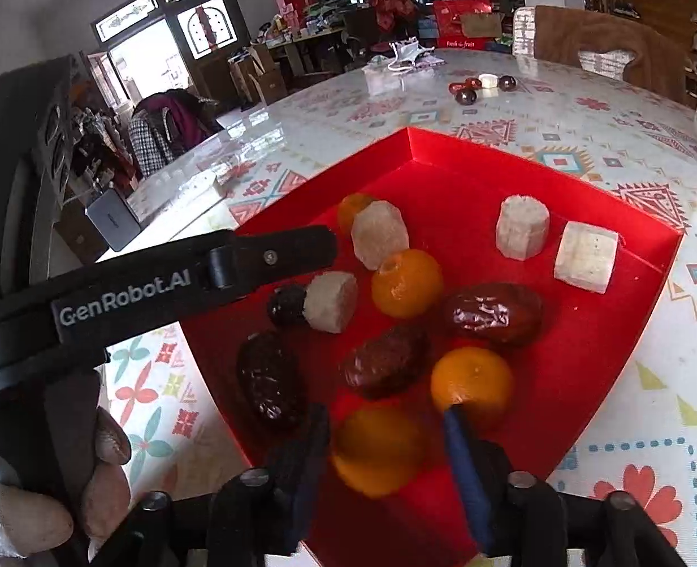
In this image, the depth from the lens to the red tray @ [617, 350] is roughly 12.9 centimetres.
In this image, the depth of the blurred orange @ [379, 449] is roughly 10.3 centimetres.
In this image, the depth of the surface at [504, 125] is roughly 32.1 centimetres.
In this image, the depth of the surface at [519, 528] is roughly 5.5 centimetres.
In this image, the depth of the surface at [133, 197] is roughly 54.4 centimetres.
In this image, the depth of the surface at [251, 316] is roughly 21.7 centimetres.
